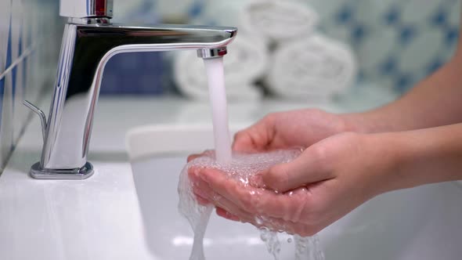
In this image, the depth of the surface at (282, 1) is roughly 105.0 cm.
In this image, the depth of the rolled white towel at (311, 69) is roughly 106.7 cm.
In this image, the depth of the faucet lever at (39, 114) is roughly 68.2 cm.
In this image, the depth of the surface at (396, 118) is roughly 80.4 cm.
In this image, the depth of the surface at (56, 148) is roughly 67.0 cm.
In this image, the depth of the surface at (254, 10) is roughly 105.9 cm.
